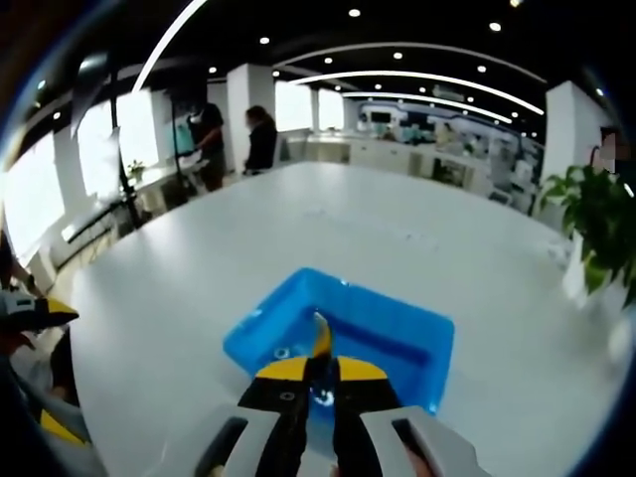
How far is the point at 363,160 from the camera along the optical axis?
2342 millimetres

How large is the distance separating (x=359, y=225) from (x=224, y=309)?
11.80 inches

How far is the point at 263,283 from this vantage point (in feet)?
0.924

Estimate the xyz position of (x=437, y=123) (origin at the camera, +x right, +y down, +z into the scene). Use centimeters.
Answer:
(275.7, -302.7, 368.4)

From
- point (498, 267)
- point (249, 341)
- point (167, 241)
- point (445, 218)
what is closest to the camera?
point (249, 341)

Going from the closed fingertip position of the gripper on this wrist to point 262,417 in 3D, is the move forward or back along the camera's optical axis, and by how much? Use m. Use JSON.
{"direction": "back", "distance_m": 0.077}

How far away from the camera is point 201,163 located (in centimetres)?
168.8

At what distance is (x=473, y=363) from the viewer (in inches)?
6.32

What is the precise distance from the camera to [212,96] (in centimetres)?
287.9

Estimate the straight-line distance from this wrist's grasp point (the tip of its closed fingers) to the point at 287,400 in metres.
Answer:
0.068

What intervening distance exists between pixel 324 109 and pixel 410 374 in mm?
5895

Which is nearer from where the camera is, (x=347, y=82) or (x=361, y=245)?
(x=361, y=245)

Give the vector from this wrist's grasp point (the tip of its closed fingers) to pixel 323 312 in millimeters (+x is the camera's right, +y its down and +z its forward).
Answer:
(-1, 6, 104)

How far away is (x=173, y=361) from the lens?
0.553 ft

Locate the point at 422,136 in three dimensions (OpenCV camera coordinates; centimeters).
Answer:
(234.1, -264.9, 386.0)

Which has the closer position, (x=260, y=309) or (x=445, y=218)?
(x=260, y=309)

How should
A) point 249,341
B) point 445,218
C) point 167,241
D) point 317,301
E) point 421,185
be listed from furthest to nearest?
point 421,185 → point 445,218 → point 167,241 → point 317,301 → point 249,341

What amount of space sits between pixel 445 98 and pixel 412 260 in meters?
5.370

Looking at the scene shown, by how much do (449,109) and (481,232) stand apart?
5222 mm

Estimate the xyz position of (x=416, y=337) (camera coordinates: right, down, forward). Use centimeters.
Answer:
(9.5, 8.4, 17.9)

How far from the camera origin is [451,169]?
3514 mm

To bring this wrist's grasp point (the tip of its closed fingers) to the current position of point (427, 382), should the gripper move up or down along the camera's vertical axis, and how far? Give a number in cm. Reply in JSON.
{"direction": "down", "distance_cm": 5.2}

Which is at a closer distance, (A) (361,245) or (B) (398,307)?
(B) (398,307)

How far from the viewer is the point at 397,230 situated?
15.99 inches

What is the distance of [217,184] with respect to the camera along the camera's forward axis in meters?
2.078

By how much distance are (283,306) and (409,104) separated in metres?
5.705

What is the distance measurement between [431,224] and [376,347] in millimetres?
348
